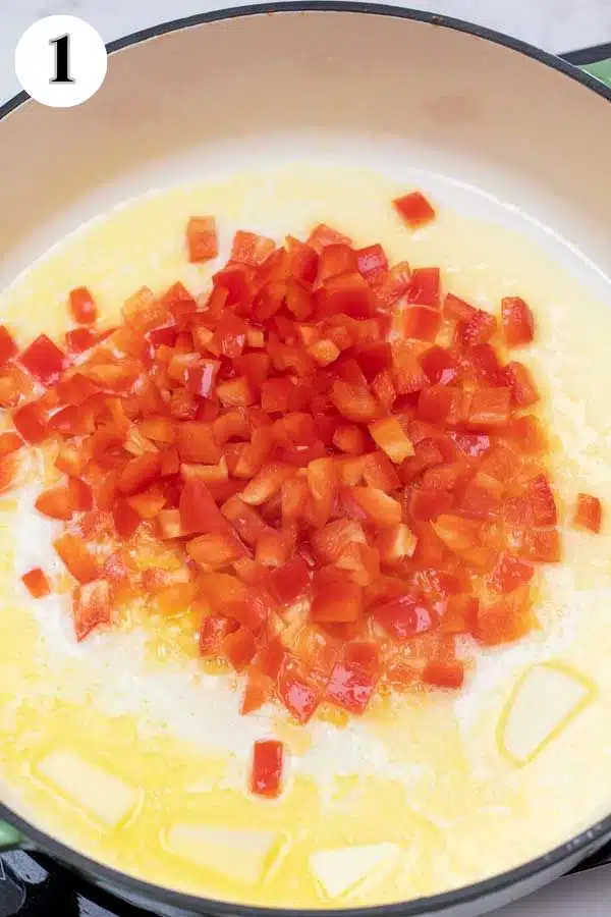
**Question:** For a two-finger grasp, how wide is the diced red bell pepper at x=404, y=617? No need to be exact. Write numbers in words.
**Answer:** two centimetres

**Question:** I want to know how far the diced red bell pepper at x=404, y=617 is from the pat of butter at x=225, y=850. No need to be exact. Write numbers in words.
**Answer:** eight centimetres

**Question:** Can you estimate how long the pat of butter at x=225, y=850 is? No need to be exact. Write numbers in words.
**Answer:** three centimetres

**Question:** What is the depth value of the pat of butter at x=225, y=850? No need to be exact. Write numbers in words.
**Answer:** thirty-nine centimetres

